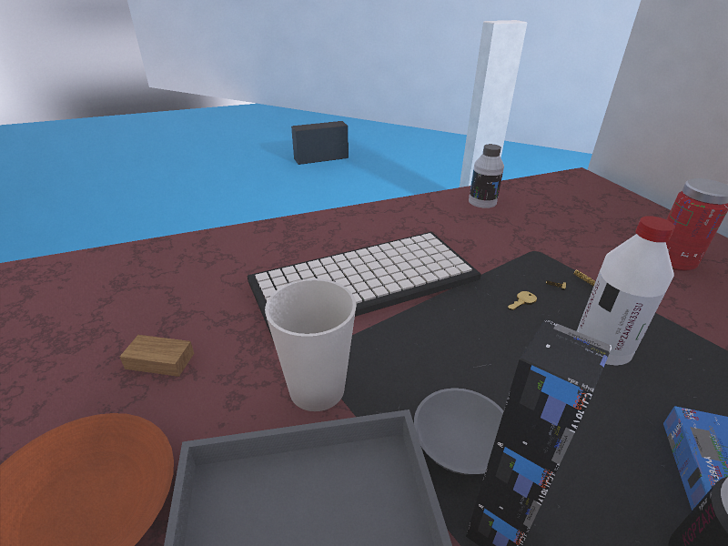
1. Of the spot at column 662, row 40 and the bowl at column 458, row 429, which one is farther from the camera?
The spot at column 662, row 40.
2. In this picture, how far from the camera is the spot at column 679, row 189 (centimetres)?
83.1 cm.
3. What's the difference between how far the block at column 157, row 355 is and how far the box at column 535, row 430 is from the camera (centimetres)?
22.8 cm.
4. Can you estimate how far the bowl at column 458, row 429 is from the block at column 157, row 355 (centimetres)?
32.4 cm.
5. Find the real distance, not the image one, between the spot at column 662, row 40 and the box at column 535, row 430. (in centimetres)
87.6 cm.
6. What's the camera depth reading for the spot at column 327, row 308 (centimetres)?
44.7 cm.
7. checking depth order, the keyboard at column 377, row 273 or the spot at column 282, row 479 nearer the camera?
The spot at column 282, row 479.
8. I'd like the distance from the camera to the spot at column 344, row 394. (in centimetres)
46.3 cm.
